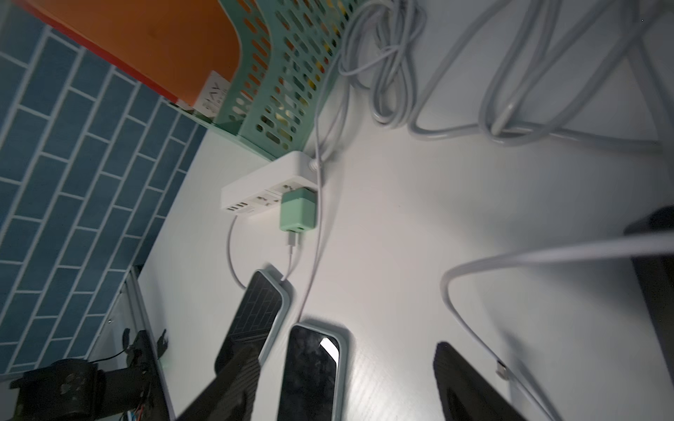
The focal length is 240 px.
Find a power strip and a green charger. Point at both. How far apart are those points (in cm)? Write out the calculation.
Power strip: pixel (253, 193), depth ≈ 29.8 cm
Green charger: pixel (298, 200), depth ≈ 27.6 cm
Gap across the image ≈ 6.1 cm
Depth gap = 29.8 - 27.6 = 2.2 cm
Straight-line distance = √(gap across the image² + depth gap²) = √(6.1² + 2.2²) = 6.5 cm
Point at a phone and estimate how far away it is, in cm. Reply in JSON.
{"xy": [314, 370], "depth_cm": 22.4}
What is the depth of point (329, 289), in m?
0.247
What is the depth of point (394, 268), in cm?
21.5
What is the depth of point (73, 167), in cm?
46.9
